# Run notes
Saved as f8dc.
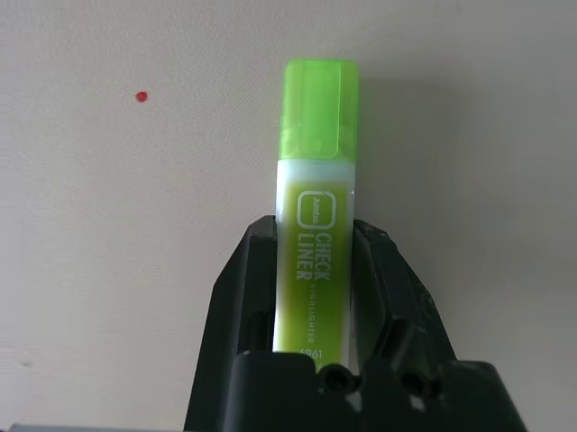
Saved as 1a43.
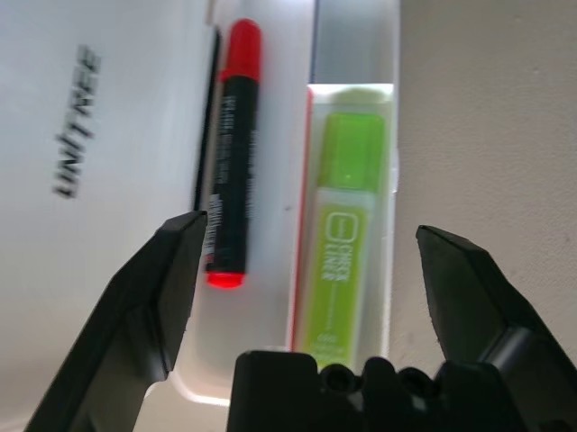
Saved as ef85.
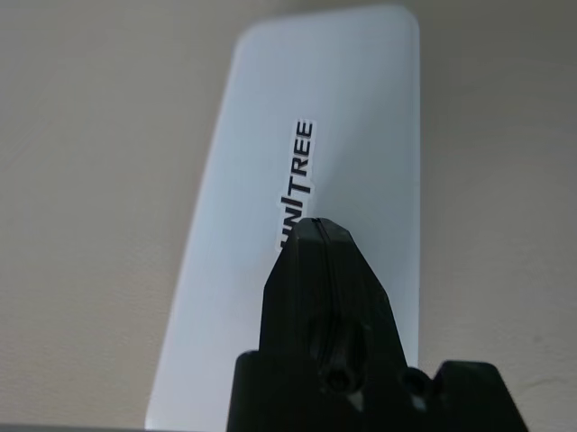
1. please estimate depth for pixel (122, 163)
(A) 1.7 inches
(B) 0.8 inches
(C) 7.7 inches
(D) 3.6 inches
C
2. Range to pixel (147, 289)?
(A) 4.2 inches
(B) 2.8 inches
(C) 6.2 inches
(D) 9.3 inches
C
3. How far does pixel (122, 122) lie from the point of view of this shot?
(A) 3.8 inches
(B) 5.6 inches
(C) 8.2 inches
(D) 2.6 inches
C
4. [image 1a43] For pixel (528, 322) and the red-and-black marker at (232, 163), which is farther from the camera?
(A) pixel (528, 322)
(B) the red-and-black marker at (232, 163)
B
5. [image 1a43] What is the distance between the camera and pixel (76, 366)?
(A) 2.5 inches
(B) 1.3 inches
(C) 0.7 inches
A
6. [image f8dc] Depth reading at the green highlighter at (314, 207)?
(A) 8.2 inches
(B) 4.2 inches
B
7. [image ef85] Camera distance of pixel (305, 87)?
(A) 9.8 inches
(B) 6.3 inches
B
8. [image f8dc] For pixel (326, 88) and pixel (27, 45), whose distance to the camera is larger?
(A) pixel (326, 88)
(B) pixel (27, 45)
B
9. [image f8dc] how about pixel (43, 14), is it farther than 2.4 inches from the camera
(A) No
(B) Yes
B
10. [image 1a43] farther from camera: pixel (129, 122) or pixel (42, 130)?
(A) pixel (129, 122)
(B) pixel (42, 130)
A
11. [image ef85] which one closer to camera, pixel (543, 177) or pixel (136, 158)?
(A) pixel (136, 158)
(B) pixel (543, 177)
B
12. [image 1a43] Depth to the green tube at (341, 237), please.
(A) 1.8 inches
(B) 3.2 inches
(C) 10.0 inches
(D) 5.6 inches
D
